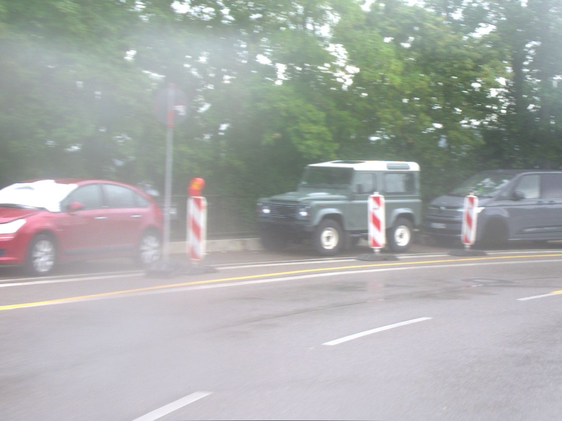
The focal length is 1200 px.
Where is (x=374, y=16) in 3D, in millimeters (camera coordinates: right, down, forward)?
(2409, -4955, 30900)

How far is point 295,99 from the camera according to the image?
2702 cm

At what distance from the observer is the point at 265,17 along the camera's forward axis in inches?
1294

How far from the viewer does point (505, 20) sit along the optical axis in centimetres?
3838

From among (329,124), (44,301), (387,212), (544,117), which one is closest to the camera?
(44,301)

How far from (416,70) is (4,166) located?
1267 cm

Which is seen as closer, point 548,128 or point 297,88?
point 297,88

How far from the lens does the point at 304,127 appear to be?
2716 centimetres

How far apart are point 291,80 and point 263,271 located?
9278 millimetres

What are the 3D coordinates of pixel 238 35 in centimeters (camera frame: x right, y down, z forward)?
(-110, -448, 3096)

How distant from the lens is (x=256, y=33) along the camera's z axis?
1390 inches

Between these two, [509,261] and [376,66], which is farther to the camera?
[376,66]

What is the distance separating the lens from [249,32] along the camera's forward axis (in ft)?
103

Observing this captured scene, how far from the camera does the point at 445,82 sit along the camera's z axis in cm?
3250

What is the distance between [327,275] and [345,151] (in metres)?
8.68

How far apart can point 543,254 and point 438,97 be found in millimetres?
5499

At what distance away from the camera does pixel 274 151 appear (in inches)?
1190

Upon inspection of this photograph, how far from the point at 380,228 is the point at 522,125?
14858 mm

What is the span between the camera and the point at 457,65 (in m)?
31.0

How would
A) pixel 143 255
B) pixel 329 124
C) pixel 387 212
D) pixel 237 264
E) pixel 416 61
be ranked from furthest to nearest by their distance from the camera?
1. pixel 416 61
2. pixel 329 124
3. pixel 387 212
4. pixel 237 264
5. pixel 143 255

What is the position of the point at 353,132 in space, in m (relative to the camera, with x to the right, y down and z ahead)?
(1.92, -2.06, 31.99)

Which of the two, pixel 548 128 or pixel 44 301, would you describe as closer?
pixel 44 301

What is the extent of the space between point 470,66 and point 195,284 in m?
14.9
